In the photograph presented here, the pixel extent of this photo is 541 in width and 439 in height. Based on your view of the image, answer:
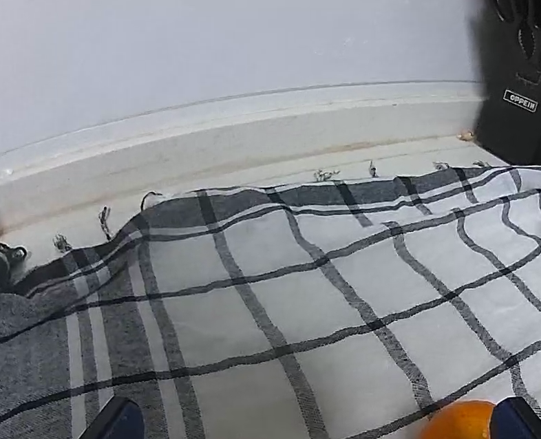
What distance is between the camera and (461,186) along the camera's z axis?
1.092 feet

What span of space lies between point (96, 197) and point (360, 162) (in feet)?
0.773

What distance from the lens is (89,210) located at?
0.335m

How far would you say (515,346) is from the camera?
0.196m

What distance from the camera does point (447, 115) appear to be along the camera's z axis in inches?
16.93

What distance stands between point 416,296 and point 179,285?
14.2cm

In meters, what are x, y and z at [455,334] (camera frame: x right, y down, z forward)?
(0.100, 0.061, 0.207)

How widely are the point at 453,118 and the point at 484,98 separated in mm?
52

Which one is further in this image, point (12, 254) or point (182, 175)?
point (182, 175)

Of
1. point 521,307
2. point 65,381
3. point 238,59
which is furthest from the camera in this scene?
point 238,59

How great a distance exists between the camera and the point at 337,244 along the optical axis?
0.276 metres

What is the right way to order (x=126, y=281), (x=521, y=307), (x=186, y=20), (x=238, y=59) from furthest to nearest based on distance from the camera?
(x=238, y=59) > (x=186, y=20) > (x=126, y=281) > (x=521, y=307)

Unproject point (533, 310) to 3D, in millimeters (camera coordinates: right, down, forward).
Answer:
(159, 52, 218)

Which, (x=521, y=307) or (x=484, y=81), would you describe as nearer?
(x=521, y=307)

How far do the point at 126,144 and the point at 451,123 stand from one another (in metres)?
0.338

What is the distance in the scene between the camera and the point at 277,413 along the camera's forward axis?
0.573 ft

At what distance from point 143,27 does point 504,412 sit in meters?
0.338

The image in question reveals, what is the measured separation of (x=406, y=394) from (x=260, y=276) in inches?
4.45

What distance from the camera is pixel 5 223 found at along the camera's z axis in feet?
1.046

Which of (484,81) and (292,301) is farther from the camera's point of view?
(484,81)

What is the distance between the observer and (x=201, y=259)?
271 millimetres

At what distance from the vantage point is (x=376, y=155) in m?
0.396

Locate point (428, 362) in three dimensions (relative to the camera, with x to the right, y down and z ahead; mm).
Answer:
(79, 71, 193)
